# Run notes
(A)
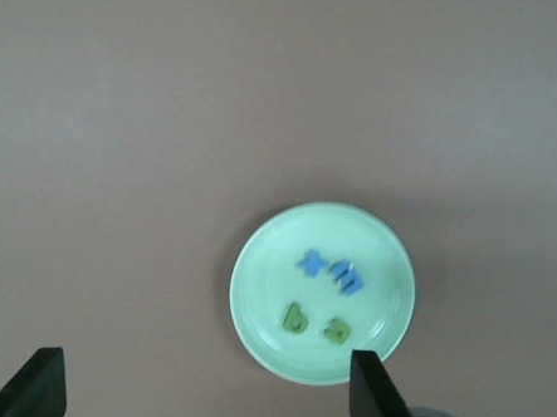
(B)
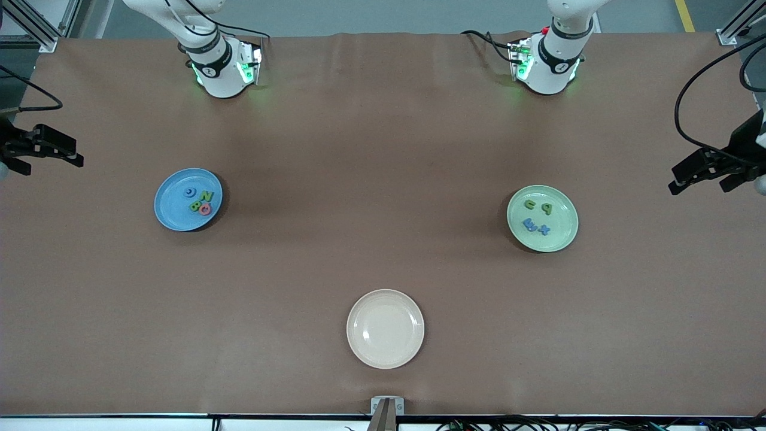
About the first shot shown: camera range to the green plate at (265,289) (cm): 55.0
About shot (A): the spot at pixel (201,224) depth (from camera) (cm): 54.0
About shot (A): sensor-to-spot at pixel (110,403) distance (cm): 55.2
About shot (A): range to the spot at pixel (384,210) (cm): 56.0
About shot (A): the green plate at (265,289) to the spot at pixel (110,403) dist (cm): 22.5
